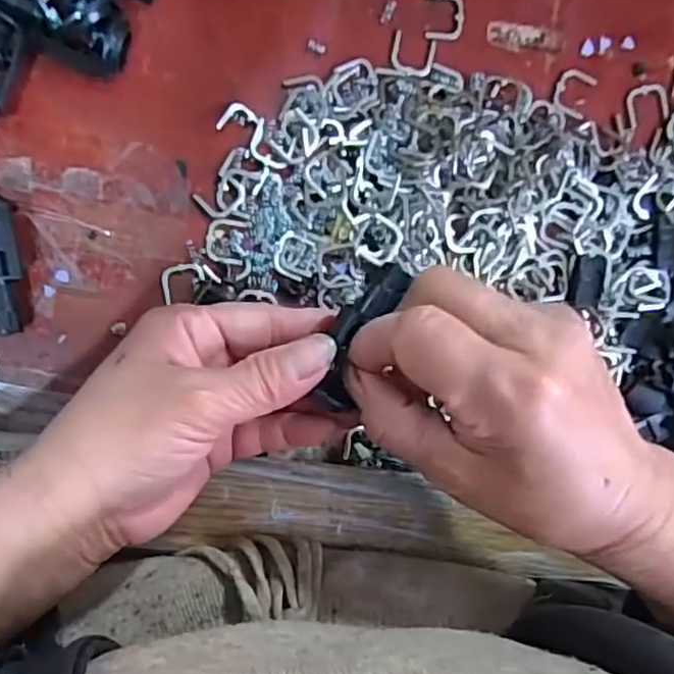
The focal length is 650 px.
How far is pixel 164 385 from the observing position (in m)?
0.196

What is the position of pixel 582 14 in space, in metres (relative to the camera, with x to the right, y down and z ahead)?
(0.103, -0.137, 0.333)

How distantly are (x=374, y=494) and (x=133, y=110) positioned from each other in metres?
0.193

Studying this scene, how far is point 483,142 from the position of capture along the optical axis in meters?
0.307

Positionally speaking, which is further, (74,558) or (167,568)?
(167,568)

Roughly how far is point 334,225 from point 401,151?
0.134 feet

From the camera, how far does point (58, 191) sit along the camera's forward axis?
0.887ft

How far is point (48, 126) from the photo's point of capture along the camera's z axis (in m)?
0.271

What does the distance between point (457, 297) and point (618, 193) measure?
0.520 ft

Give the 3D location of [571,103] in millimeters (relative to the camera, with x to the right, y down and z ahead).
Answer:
(100, -100, 329)

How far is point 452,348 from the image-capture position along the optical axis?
7.63 inches

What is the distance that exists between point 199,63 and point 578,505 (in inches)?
8.93

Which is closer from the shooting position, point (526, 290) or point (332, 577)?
point (332, 577)

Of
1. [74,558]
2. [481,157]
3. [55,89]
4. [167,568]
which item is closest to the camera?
[74,558]

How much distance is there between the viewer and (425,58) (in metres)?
0.312

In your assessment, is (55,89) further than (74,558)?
Yes

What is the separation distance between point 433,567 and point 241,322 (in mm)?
131

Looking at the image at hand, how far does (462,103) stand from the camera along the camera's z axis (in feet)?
1.018

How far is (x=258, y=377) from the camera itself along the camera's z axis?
209 millimetres

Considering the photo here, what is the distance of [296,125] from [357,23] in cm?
5.1

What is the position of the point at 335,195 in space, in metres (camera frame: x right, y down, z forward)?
(-0.004, -0.057, 0.292)

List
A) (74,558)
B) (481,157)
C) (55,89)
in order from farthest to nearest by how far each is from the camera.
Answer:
(481,157)
(55,89)
(74,558)

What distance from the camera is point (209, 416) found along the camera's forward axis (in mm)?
200
